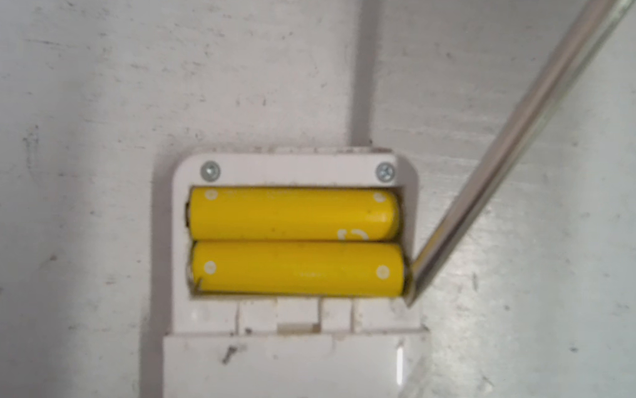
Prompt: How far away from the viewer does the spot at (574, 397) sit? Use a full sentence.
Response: From where the picture was taken, the spot at (574, 397) is about 10.9 centimetres away.

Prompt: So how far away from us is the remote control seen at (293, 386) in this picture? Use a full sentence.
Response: In this image, the depth of the remote control seen at (293, 386) is roughly 7.8 centimetres.

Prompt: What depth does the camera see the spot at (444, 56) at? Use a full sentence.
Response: Looking through the camera, the spot at (444, 56) is about 10.5 centimetres away.

